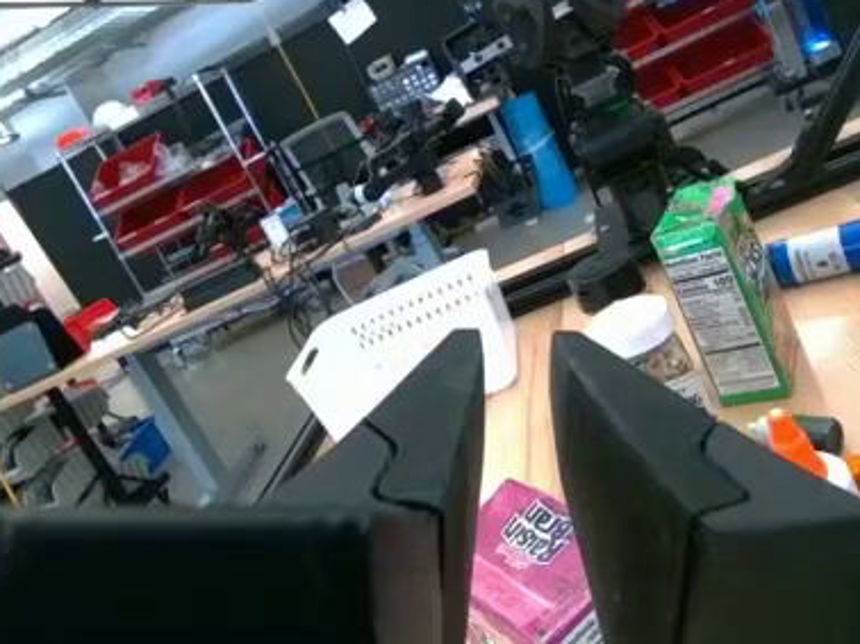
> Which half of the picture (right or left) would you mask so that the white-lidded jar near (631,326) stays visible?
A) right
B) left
B)
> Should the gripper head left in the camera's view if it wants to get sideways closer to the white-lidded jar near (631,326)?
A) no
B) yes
A)
